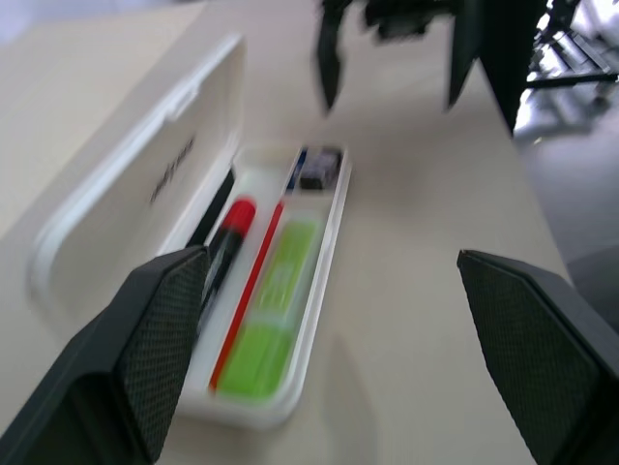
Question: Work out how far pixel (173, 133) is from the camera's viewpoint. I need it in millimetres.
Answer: 182 millimetres

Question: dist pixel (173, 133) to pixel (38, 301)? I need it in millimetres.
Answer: 96 millimetres

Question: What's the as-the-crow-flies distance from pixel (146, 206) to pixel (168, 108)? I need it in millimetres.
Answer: 48 millimetres

